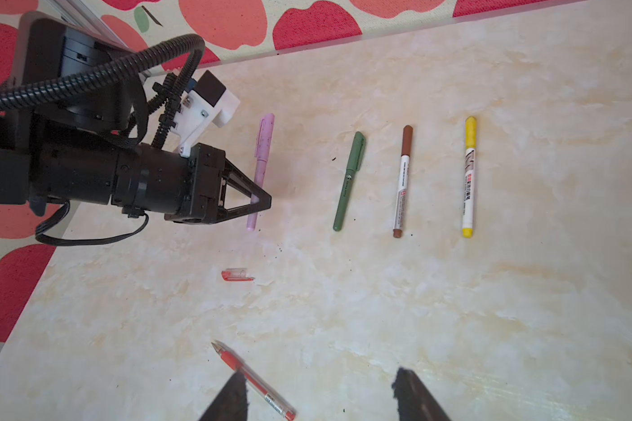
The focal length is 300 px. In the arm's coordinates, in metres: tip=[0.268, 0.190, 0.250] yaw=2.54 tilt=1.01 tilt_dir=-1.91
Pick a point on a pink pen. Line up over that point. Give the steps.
Pink pen: at (263, 164)
Going straight down, the gripper lands at: (411, 385)
Offset right in the picture ~ -0.141 m
Offset up in the picture ~ 0.234 m
Picture right, in the arm's axes = (cos(yaw), sin(yaw)) = (cos(2.54), sin(2.54)) = (-0.824, 0.566)
Picture up, in the arm's axes = (-sin(yaw), cos(yaw)) = (-0.566, -0.824)
Move = offset right * picture right + offset up * picture up = -0.141 * (-0.824, 0.566) + 0.234 * (-0.566, -0.824) = (-0.016, -0.273) m
Target = tip + move = (0.268, 0.190) + (-0.016, -0.273) = (0.252, -0.083) m
Length of the move = sqrt((-0.016)**2 + (-0.273)**2) = 0.273 m
Lined up already (within 0.02 m)? 0.273 >= 0.02, so no
